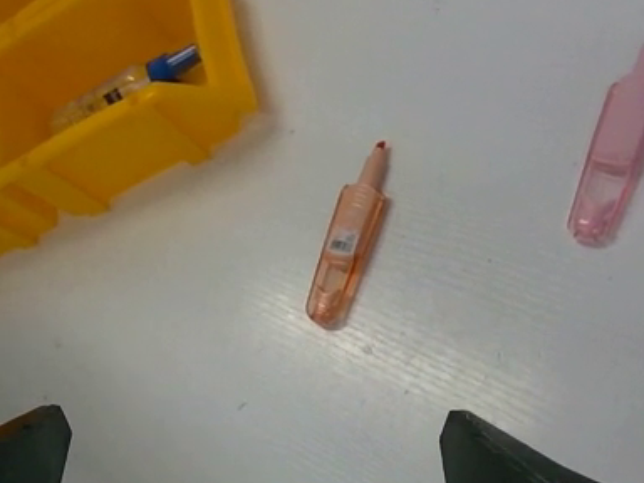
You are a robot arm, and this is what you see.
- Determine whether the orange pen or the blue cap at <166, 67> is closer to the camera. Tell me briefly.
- The nearer one is the orange pen.
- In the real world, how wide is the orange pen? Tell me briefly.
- I'd estimate 0.027 m.
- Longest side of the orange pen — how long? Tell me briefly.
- Maybe 0.116 m.
